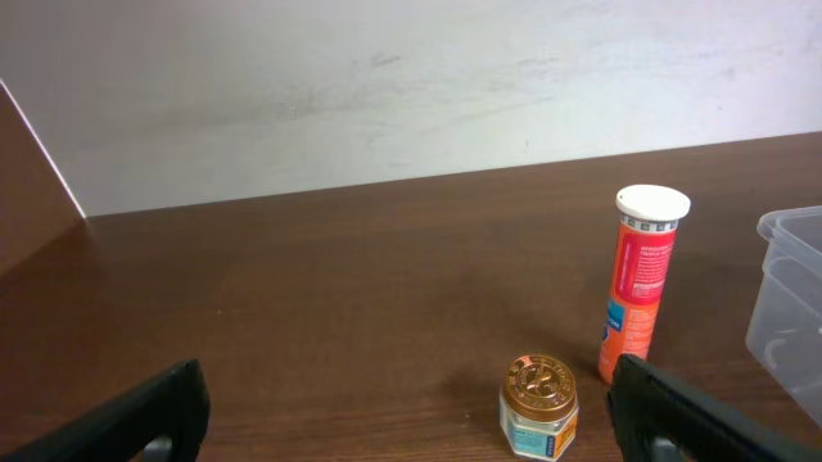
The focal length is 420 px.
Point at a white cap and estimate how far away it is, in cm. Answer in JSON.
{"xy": [651, 203], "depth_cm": 21.9}
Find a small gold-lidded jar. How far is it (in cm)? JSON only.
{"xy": [537, 393], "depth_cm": 22.1}
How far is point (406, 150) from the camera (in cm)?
62.1
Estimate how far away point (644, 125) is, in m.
0.59
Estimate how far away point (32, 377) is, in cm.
36.1
